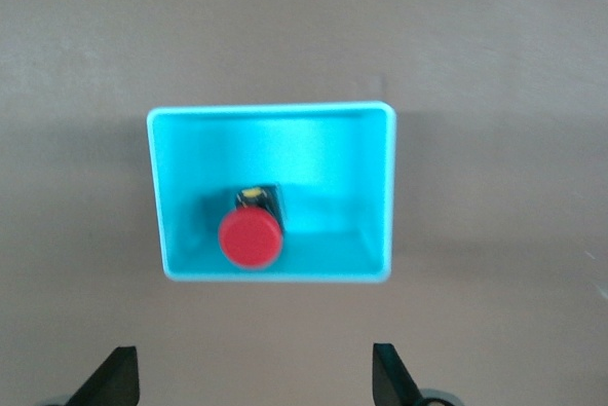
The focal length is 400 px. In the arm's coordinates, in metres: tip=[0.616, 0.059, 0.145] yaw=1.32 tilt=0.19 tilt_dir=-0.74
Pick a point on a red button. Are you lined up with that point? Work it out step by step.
Red button: pixel (251, 235)
Spot straight below the gripper: (285, 240)
Gap right in the image ≈ -0.015 m
Gap up in the image ≈ 0.024 m
Image right, in the arm's axes = (cos(yaw), sin(yaw)) = (cos(1.32), sin(1.32)) = (0.248, 0.969)
Image up, in the arm's axes = (-sin(yaw), cos(yaw)) = (-0.969, 0.248)
Move = gap right * image right + gap up * image up = -0.015 * (0.248, 0.969) + 0.024 * (-0.969, 0.248) = (-0.027, -0.009) m
Goal = tip + move = (0.616, 0.059) + (-0.027, -0.009) = (0.589, 0.050) m
Distance to move = sqrt((-0.027)^2 + (-0.009)^2) = 0.028 m
Lined up (within 0.02 m)? 0.028 >= 0.02, so no
